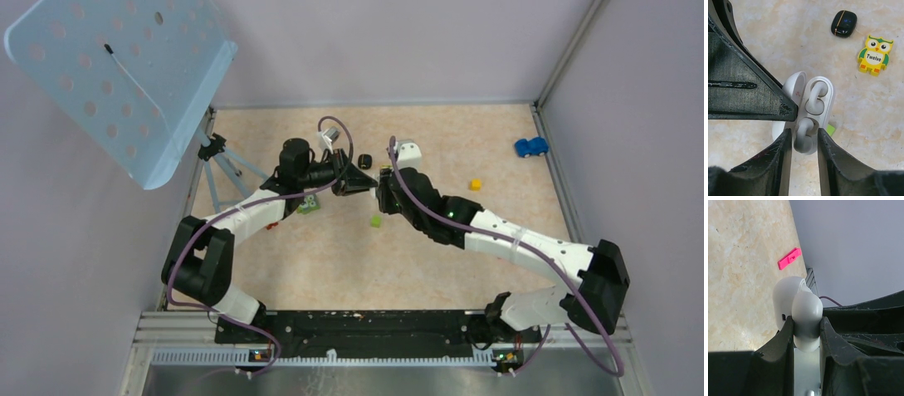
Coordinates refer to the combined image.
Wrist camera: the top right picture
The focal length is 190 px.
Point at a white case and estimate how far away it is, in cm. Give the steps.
Location: (827, 109)
Edge pixels: (793, 148), (813, 77)
Apparent size = sqrt((813 - 793)^2 + (148 - 77)^2) = 74 px
Physical size ≈ 6.0 cm
Depth = focal length * physical size / apparent size = 190 * 6.0 / 74 = 15.4 cm
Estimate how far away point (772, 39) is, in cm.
41.1
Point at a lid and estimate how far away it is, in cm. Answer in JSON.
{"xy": [794, 87], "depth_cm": 13.7}
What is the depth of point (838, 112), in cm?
35.1
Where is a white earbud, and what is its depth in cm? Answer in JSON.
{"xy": [802, 142], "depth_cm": 14.8}
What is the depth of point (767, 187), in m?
0.060
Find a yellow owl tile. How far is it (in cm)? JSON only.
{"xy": [875, 55], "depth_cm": 34.1}
